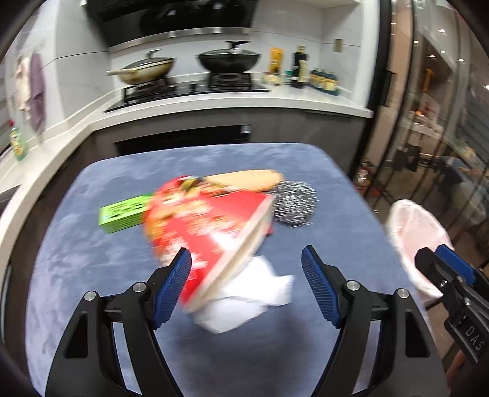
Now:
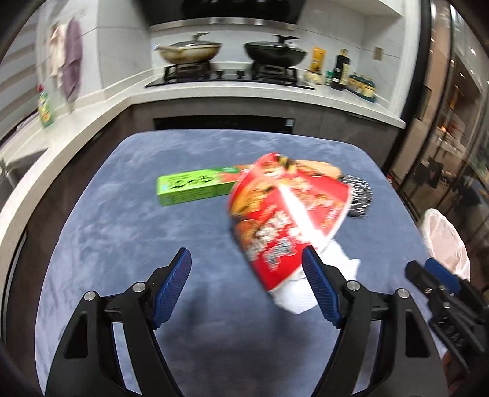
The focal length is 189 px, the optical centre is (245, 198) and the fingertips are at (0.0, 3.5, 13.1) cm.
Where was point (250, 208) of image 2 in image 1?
[153, 236]
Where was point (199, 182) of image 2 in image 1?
[134, 209]
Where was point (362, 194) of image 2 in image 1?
[302, 201]
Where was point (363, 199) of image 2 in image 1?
[303, 206]
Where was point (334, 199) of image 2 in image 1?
[236, 219]
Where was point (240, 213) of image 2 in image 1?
[149, 241]
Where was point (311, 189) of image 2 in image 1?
[210, 211]
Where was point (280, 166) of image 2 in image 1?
[181, 191]
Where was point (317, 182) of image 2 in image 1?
[219, 203]
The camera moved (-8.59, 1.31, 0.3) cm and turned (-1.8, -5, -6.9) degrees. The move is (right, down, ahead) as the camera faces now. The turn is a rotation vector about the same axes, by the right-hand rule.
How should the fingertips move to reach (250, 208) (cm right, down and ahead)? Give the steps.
Same point in image 1: (153, 236)
Lens distortion: too large to triangulate
Estimated depth ≈ 18.6 cm
Right of the camera = (x - centre x) * depth / focal length = (250 - 245) * 18.6 / 189 = 0.5 cm
Down from the camera = (y - centre y) * depth / focal length = (208 - 198) * 18.6 / 189 = 1.0 cm
Offset = (right, down, depth) - fingertips = (0.5, 1.0, 18.6) - (0.0, 3.5, 13.1) = (0.5, -2.5, 5.5) cm
Is that point where the fingertips would close? no
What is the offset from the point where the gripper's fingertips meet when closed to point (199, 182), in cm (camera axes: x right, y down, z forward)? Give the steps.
Same point in image 1: (134, 209)
Lens distortion: too large to triangulate
Estimated depth ≈ 26.9 cm
Right of the camera = (x - centre x) * depth / focal length = (199 - 245) * 26.9 / 189 = -6.5 cm
Down from the camera = (y - centre y) * depth / focal length = (182 - 198) * 26.9 / 189 = -2.3 cm
Offset = (right, down, depth) - fingertips = (-6.5, -2.3, 26.9) - (0.0, 3.5, 13.1) = (-6.5, -5.8, 13.8) cm
Is that point where the fingertips would close? no
